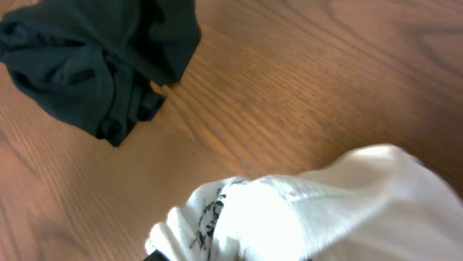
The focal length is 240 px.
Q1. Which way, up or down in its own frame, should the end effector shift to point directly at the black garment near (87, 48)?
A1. Up.

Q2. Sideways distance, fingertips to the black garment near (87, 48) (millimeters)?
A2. Left 200mm.

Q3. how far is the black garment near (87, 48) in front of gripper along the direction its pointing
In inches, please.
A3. 10.6in.

